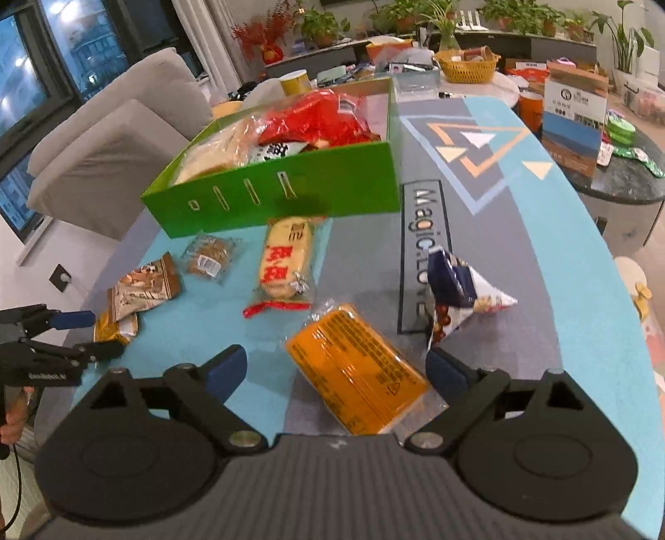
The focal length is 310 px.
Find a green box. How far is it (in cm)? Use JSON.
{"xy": [343, 180], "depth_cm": 24.1}
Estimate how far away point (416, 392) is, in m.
0.125
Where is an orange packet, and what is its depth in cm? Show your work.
Pixel: (363, 379)
Endpoints: (323, 400), (385, 340)
Size in pixels = sqrt((385 - 323)^2 + (400 - 340)^2) = 86 px
Real size ≈ 4.1 cm
Depth = focal length * real size / size in pixels = 310 * 4.1 / 86 = 14.8 cm
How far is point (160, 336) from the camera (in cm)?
23.6
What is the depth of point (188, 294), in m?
0.261
